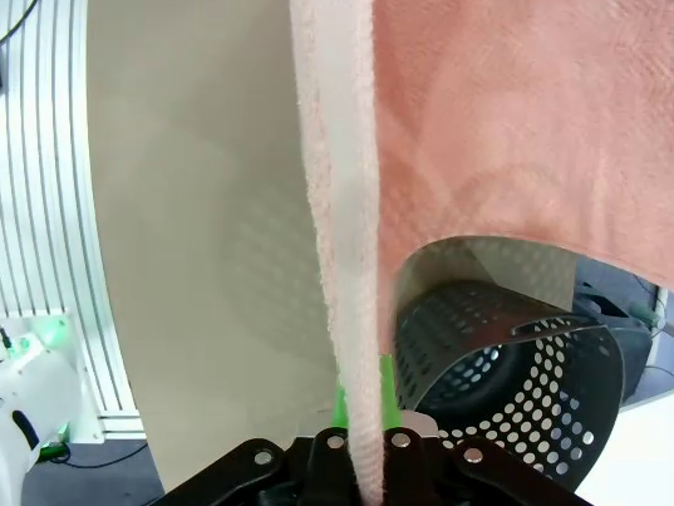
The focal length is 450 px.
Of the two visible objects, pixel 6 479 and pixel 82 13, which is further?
pixel 82 13

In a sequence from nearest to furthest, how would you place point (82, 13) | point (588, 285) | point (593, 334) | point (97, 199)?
point (593, 334), point (97, 199), point (82, 13), point (588, 285)

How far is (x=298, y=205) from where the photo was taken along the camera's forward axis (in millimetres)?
498

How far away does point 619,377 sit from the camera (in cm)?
38.9

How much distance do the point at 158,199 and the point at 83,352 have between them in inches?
13.74

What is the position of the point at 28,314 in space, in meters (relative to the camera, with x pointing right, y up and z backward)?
(-0.509, -0.096, -0.620)

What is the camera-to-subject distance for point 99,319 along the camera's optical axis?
0.638 metres

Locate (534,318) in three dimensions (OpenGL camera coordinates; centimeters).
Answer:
(15.9, -5.2, -34.0)

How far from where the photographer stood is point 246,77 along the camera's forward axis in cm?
46.1

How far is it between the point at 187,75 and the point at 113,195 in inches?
6.15

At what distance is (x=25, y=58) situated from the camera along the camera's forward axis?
1.760 ft

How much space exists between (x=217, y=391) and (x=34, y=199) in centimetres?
41.1

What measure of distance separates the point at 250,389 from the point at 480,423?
11.98 inches

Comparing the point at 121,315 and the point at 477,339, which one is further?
the point at 121,315

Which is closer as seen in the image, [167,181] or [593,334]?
[593,334]

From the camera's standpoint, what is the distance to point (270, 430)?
55.9 centimetres

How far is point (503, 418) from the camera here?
53.9 cm

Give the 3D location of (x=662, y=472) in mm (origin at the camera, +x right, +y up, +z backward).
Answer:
(720, -482, -731)

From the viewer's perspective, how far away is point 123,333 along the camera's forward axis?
50.3 centimetres

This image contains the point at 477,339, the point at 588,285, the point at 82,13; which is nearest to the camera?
the point at 477,339

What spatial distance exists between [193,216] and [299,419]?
0.949ft

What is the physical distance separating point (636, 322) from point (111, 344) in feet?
4.785

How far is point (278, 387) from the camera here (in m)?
0.545
